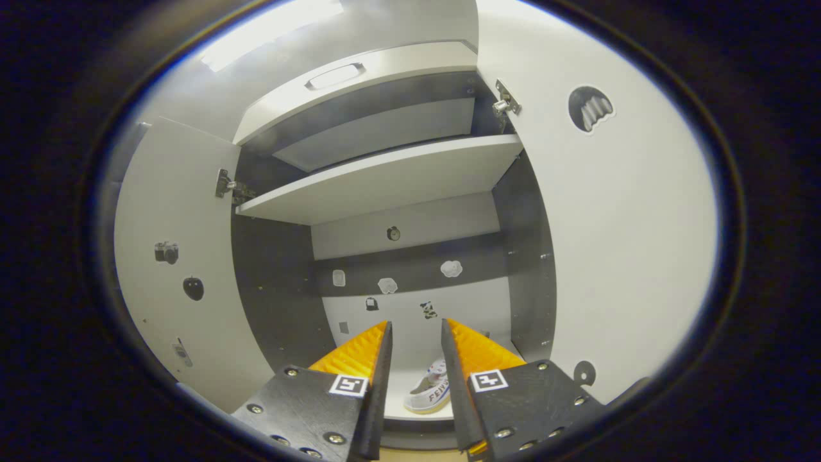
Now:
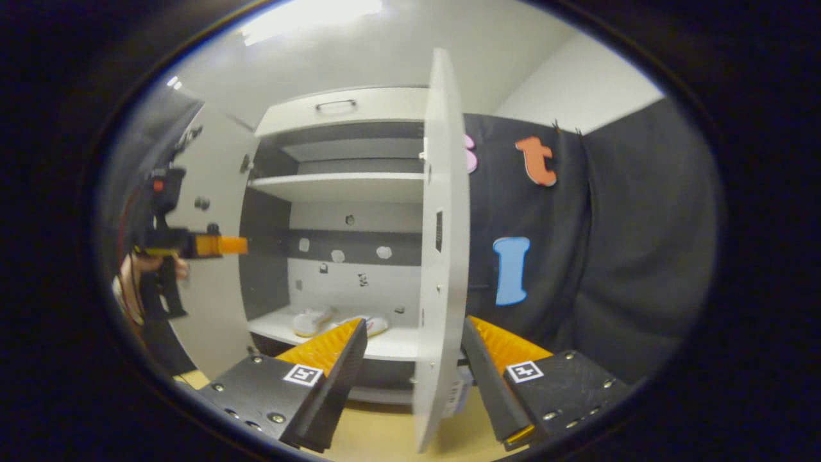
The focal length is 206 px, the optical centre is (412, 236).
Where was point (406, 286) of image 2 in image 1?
[491, 307]
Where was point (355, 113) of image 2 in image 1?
[362, 75]
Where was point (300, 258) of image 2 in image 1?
[338, 295]
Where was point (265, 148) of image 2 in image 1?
[250, 158]
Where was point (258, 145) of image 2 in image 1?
[240, 156]
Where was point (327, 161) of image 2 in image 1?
[342, 161]
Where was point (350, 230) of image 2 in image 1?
[397, 247]
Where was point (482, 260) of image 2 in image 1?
hidden
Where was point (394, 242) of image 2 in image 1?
[462, 252]
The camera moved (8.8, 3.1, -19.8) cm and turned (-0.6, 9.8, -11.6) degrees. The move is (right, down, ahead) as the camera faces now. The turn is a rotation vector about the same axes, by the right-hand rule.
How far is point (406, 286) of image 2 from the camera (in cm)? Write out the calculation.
In image 1: (491, 307)
Lens distortion: too large to triangulate
Depth by eye ≈ 67.6 cm
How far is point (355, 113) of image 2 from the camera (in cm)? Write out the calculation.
In image 1: (362, 75)
Lens distortion: too large to triangulate
Depth by eye ≈ 41.8 cm
